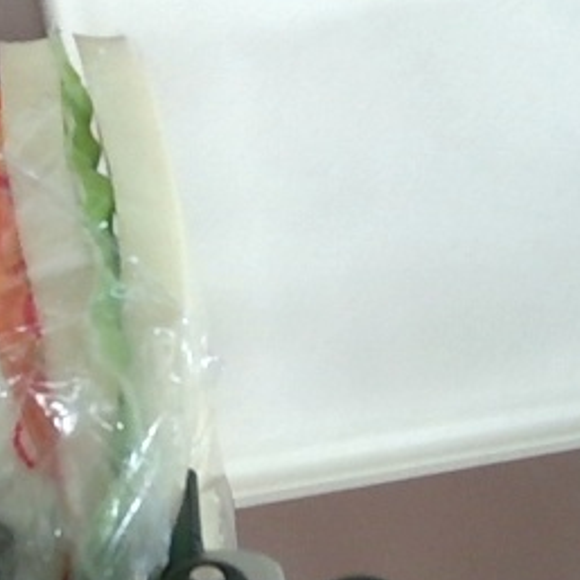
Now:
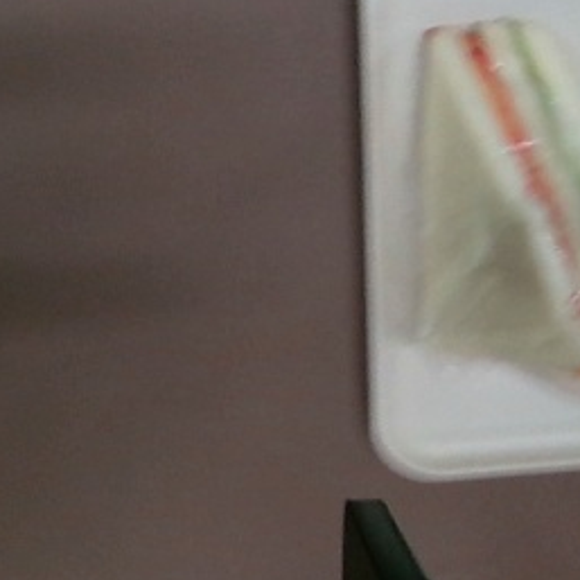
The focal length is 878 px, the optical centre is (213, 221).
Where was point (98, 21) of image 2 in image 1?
out of view
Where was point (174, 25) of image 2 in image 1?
out of view
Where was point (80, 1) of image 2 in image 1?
out of view
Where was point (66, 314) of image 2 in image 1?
out of view
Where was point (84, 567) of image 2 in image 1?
out of view
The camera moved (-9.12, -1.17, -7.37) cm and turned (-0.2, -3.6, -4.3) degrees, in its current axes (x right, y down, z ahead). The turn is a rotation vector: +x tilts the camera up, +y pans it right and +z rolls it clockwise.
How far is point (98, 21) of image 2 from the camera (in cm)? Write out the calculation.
In image 1: out of view, so can't triangulate
Depth ≈ 36.5 cm
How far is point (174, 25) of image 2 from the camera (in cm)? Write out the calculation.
In image 1: out of view, so can't triangulate
Depth ≈ 36.6 cm
